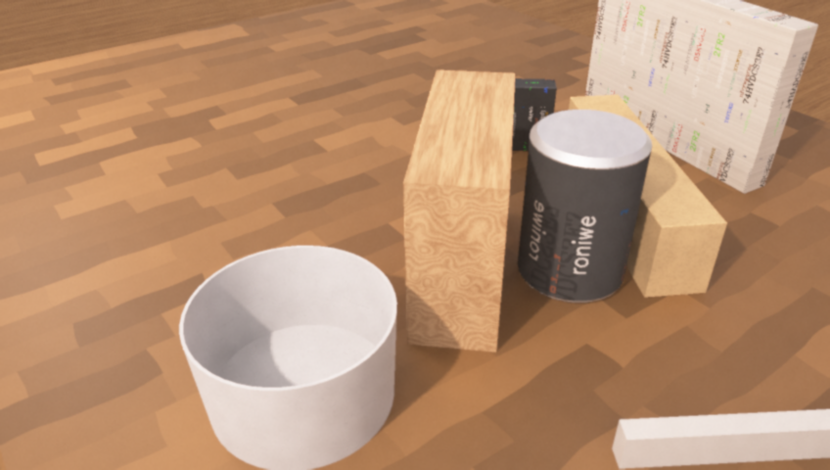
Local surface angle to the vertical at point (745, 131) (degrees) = 0
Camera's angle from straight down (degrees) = 55
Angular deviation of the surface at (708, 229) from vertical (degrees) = 1
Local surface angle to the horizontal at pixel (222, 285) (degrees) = 87
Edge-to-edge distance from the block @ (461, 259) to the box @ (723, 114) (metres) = 0.19
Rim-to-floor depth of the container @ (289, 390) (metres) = 0.06
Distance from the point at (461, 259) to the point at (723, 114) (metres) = 0.31
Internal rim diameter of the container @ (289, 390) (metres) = 0.11
